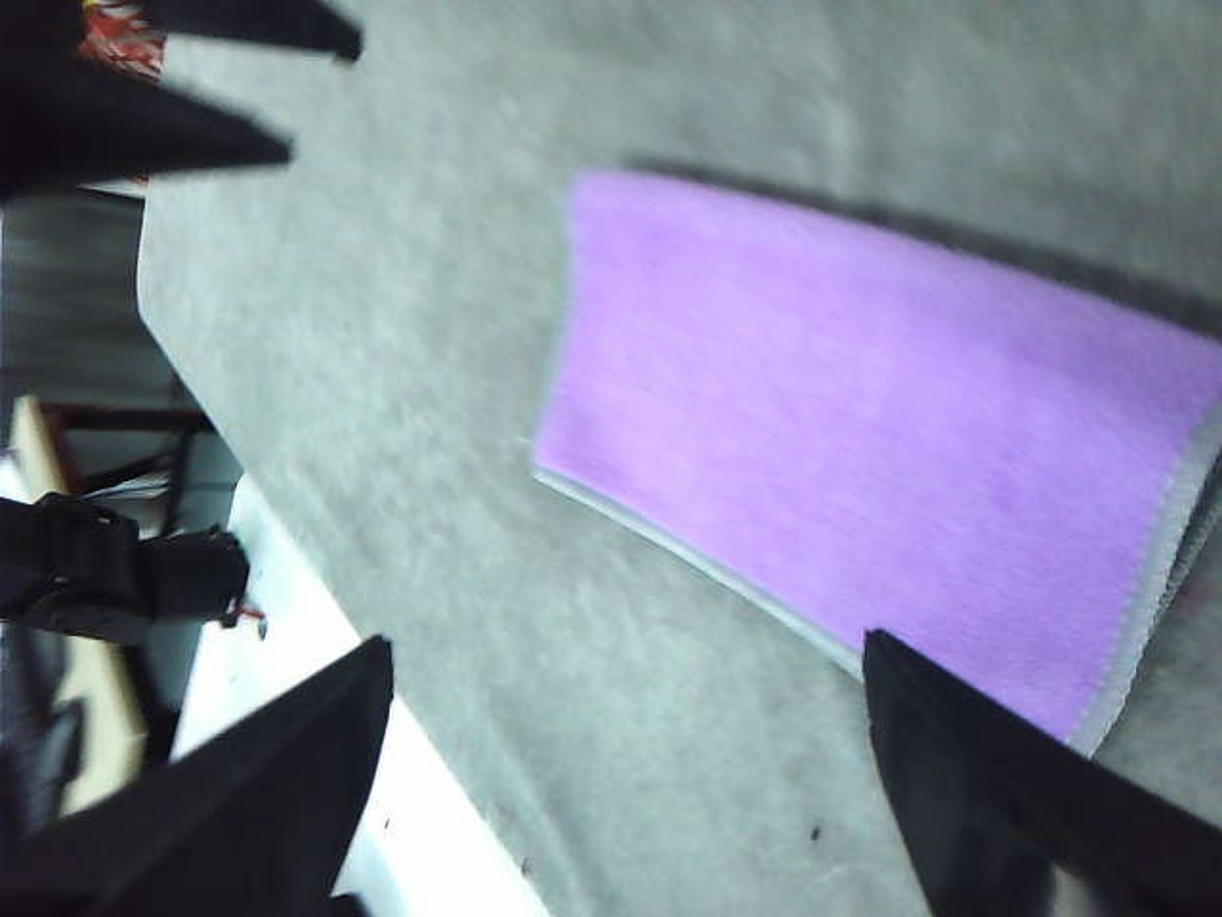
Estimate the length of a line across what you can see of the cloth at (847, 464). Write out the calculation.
Physical size ≈ 12.1 cm
Edges: (791, 624), (926, 242)
Size in pixels = √((926 − 791)² + (624 − 242)²) = 405 px
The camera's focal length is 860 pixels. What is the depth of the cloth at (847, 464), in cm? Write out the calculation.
Distance from the camera = focal length × physical size / size in pixels = 860 × 12.1 / 405 = 25.7 cm
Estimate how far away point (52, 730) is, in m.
1.054
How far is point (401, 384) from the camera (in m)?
0.469
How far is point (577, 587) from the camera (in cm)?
35.8
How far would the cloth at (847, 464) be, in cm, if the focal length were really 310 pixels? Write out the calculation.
Distance from the camera = focal length × physical size / size in pixels = 310 × 12.1 / 405 = 9.3 cm
